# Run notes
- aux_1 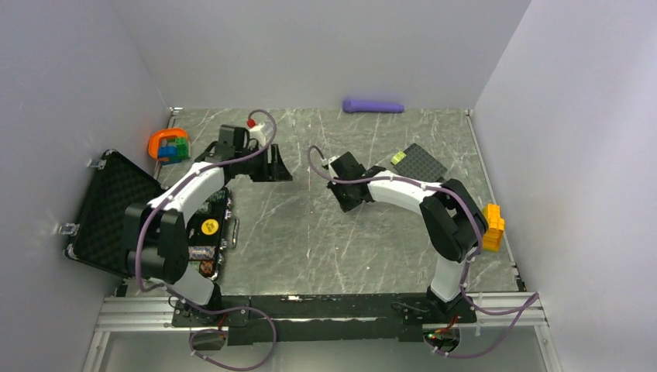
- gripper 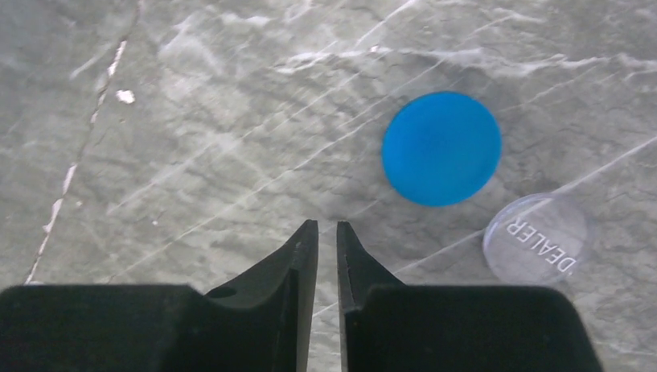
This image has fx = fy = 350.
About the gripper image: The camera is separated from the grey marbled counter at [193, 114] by 15.1 cm.
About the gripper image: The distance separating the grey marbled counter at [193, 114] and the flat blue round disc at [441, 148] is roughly 10.7 cm.
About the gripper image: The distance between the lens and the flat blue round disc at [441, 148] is 14.7 cm.
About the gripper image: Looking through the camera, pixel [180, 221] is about 17.2 cm away.
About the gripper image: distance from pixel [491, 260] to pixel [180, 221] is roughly 15.4 cm
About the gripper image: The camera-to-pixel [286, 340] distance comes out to 8.0 cm.
